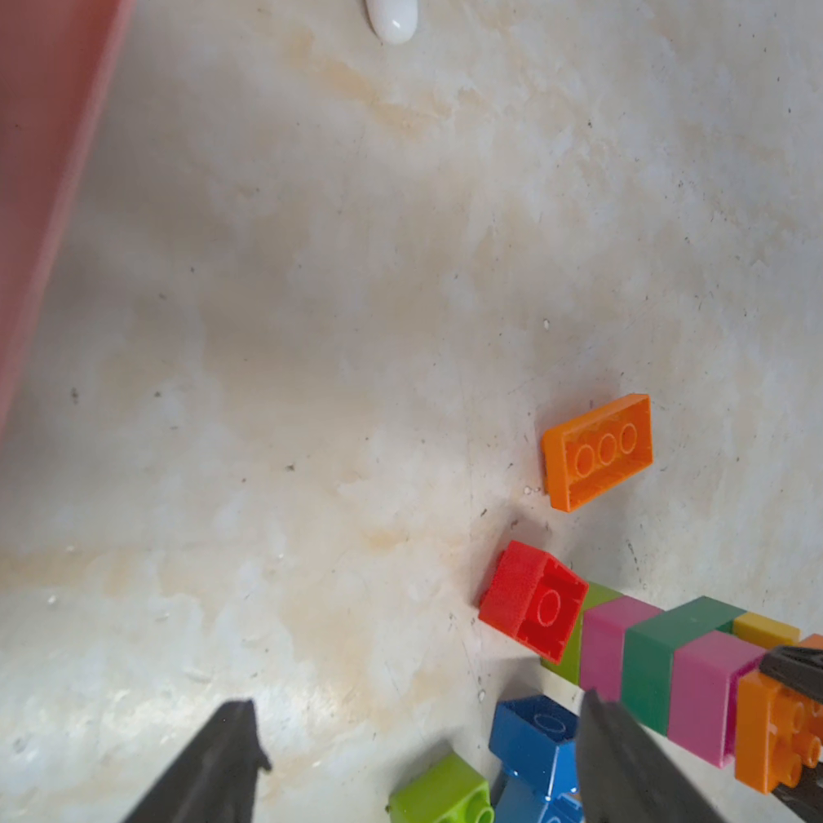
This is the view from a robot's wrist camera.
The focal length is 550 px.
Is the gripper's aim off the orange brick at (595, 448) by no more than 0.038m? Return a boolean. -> False
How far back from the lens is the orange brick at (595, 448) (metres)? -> 0.231
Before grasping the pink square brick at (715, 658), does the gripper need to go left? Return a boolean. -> False
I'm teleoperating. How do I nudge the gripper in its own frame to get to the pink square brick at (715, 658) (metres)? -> right by 0.105, down by 0.067 and forward by 0.068
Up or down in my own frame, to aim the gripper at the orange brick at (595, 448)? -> down
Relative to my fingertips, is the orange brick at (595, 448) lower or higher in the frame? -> Higher
